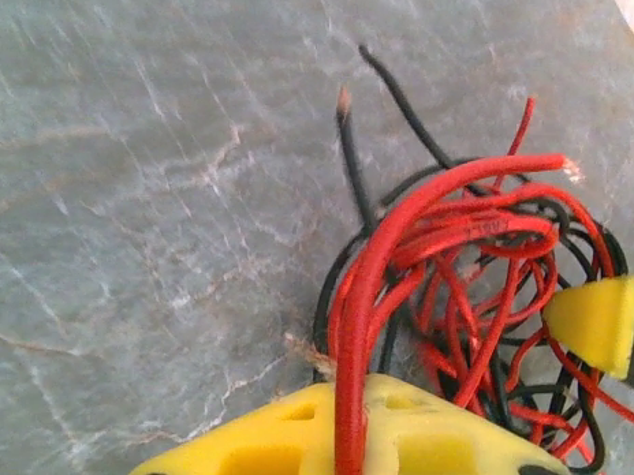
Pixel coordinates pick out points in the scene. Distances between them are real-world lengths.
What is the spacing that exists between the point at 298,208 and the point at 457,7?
20.9 cm

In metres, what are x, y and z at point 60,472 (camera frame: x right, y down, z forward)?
(-0.051, 0.047, 0.112)

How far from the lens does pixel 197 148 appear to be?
0.162 m

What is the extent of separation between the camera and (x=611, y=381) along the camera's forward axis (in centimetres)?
24.5

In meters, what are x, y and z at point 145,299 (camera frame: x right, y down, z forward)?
(-0.042, 0.015, 0.135)

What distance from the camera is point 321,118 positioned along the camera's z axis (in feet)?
0.656

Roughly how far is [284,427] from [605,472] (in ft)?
0.651

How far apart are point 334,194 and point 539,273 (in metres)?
0.082

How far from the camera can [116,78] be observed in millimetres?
155

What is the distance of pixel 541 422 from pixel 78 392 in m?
0.143

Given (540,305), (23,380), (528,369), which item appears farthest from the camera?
(528,369)

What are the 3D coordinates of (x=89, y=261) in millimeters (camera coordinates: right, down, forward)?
(-54, 5, 131)

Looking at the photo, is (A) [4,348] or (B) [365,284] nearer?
(B) [365,284]

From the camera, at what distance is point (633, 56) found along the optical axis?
1.717ft

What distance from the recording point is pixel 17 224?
0.125m

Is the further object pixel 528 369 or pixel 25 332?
pixel 528 369

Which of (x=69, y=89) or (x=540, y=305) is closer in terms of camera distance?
(x=69, y=89)

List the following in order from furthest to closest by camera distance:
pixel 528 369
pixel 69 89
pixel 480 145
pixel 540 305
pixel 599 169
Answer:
pixel 599 169
pixel 480 145
pixel 528 369
pixel 540 305
pixel 69 89

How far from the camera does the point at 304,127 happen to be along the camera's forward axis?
192 mm

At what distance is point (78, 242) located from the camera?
0.431 feet

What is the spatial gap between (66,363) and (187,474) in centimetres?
6.7

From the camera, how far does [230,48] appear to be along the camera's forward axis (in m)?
0.187

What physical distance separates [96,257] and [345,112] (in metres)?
0.114
